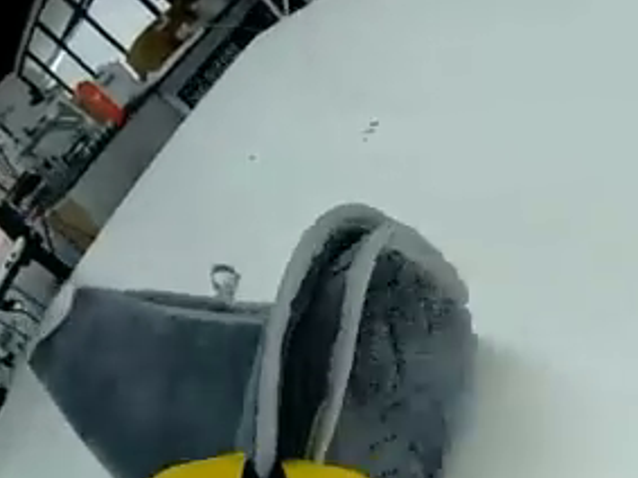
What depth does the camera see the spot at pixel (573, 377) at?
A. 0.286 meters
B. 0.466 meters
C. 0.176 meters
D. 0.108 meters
C. 0.176 meters
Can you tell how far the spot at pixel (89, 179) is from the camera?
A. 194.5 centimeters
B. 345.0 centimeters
A. 194.5 centimeters
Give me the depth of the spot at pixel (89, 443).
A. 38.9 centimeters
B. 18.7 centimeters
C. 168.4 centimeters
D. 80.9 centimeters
A. 38.9 centimeters
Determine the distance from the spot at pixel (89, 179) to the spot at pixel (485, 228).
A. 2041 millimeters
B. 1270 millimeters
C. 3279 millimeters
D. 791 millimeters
A. 2041 millimeters
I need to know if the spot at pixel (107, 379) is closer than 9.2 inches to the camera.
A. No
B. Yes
A. No
